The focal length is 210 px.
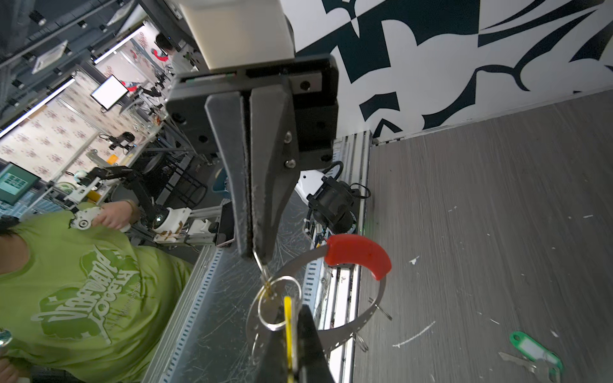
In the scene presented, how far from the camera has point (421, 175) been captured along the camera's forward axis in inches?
19.65

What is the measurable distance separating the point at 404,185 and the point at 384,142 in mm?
167

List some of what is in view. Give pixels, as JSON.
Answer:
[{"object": "small silver ring", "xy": [262, 265]}]

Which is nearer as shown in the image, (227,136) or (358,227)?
(227,136)

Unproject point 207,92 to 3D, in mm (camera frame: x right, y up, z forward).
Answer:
(-45, 50, 114)

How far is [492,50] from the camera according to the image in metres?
0.452

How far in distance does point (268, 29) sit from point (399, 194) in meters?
0.481

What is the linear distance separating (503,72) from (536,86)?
0.083m

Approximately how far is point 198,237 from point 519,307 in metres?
0.845

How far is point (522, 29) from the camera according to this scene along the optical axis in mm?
416

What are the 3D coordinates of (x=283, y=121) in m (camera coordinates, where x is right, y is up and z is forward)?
(-0.005, 0.033, 0.106)

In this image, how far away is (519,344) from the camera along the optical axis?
0.953 ft

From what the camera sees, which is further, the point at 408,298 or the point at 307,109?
the point at 408,298

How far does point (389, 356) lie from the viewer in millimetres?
354

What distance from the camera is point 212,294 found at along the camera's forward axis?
63.6cm

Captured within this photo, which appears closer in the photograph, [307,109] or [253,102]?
[253,102]

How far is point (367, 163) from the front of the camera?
602mm

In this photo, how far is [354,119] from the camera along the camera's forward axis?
2.160 feet
